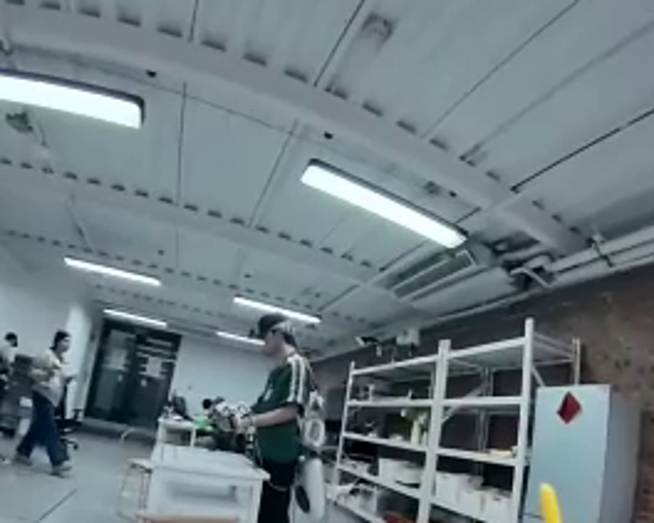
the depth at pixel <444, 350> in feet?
10.6 ft

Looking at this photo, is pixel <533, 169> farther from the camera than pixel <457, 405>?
No

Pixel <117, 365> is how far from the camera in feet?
15.5 ft

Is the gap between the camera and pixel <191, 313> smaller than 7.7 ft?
No

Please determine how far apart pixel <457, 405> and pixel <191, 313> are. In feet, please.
12.1 ft

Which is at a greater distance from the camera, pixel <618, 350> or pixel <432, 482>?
Pixel <432, 482>

